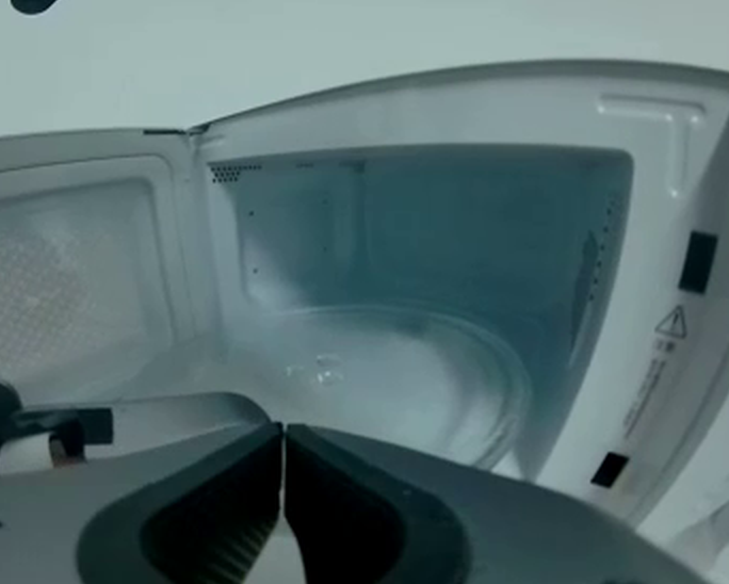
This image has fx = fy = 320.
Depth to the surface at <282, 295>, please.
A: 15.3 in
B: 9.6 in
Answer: A
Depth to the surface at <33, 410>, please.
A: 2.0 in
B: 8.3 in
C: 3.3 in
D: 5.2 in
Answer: C
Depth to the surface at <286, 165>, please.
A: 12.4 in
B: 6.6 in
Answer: A
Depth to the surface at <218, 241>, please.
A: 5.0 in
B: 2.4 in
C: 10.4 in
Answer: C
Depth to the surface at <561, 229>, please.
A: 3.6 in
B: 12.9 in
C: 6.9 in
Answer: B
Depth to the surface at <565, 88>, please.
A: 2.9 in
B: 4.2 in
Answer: B
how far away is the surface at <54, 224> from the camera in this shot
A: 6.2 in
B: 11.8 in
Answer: A
